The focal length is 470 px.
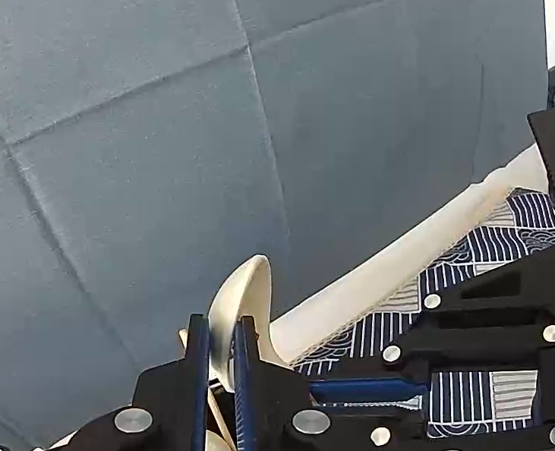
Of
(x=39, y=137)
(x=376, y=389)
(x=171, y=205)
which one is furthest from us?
(x=171, y=205)

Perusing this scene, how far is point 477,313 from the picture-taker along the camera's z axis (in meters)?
0.167

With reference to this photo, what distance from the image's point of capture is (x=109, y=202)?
351 millimetres

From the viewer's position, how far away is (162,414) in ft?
0.268

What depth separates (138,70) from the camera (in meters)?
0.322

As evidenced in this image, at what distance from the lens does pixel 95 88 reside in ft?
1.013

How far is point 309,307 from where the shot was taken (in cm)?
55.2

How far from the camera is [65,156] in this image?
31.5 cm

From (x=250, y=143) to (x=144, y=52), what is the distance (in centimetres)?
12.8

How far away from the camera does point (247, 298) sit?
0.141m

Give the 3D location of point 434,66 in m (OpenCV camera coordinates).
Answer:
(0.191, -0.186, 0.513)

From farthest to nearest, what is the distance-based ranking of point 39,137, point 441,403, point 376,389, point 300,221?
point 300,221 > point 441,403 > point 39,137 > point 376,389

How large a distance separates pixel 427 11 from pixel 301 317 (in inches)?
15.01

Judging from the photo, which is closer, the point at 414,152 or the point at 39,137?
the point at 39,137

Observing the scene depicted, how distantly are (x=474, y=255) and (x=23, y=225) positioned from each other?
20.15 inches

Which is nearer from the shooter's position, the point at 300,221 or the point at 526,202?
the point at 300,221

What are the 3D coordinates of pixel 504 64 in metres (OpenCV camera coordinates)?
(0.342, -0.232, 0.606)

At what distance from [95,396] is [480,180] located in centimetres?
61.2

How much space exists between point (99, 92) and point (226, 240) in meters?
0.185

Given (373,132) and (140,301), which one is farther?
(373,132)

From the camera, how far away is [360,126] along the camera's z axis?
47.8 cm

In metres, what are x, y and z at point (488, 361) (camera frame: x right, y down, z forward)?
(0.080, 0.050, 0.157)
